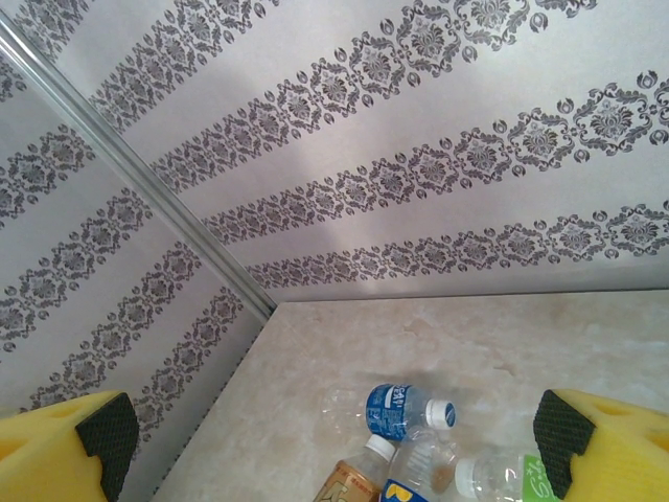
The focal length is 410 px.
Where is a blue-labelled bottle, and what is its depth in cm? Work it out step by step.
Pixel: (391, 408)
Edges: (388, 384), (388, 439)
Apparent size = 439 - 384 = 55 px
Real size ≈ 5.9 cm
Depth = focal length × real size / apparent size = 410 × 5.9 / 55 = 44.0 cm
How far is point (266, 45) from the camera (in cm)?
46.1
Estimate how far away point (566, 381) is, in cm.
42.5
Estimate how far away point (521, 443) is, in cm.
40.6
